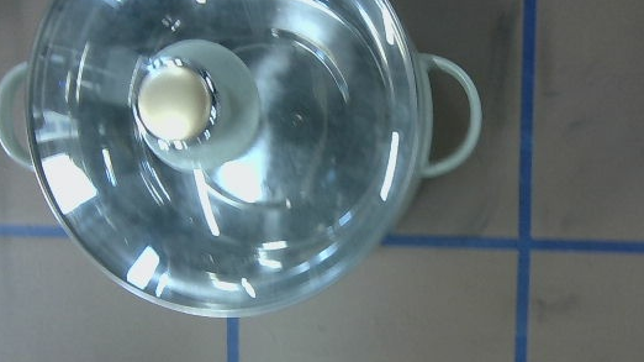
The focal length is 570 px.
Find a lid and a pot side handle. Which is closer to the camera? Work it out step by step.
Lid: at (225, 136), depth ~ 27.9 cm
Pot side handle: at (14, 80), depth ~ 39.5 cm
Depths: 27.9 < 39.5
Closer: lid
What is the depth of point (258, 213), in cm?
41.2
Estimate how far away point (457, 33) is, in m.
0.459
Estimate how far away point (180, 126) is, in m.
0.256
